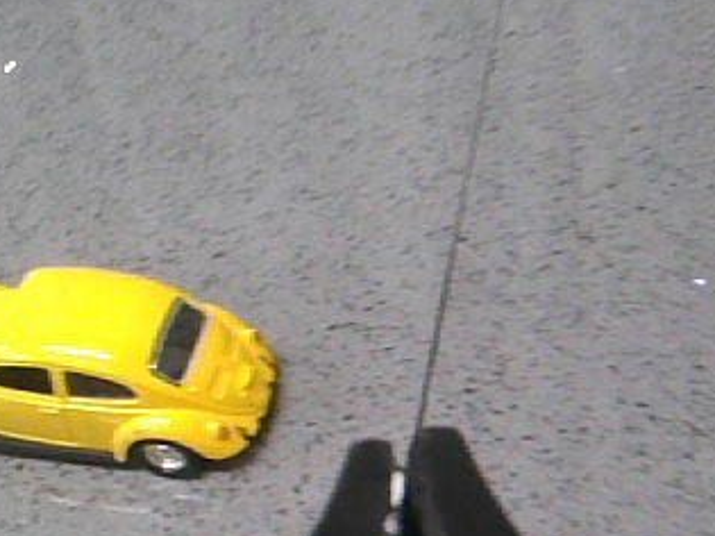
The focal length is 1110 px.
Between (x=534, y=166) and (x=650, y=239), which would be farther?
(x=534, y=166)

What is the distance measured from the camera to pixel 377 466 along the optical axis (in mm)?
105

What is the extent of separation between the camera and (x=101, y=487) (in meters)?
0.307

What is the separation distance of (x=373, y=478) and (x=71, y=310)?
211mm

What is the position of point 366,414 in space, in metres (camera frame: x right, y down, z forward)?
(0.003, 0.041, 0.318)

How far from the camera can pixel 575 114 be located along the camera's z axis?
408mm

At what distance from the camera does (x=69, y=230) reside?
1.238 ft

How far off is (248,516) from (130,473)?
3.6 centimetres

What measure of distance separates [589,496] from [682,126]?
16.4cm

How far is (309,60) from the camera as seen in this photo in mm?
441

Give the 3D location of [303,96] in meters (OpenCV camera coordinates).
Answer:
(-0.021, -0.065, 0.424)

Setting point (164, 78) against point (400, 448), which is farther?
point (164, 78)

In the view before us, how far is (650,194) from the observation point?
1.230 feet

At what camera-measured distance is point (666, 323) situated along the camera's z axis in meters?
0.334

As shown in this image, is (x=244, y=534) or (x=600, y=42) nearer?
(x=244, y=534)

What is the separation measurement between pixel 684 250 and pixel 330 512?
281 mm

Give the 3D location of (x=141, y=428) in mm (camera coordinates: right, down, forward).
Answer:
(-56, 41, 294)

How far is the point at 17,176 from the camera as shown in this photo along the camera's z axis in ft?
1.307

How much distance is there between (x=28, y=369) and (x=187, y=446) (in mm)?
45

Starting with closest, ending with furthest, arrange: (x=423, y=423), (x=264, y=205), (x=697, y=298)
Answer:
(x=423, y=423)
(x=697, y=298)
(x=264, y=205)

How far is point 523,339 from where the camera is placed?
333 mm

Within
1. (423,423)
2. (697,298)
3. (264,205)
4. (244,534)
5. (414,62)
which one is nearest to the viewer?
(244,534)

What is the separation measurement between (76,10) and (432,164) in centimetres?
18.2
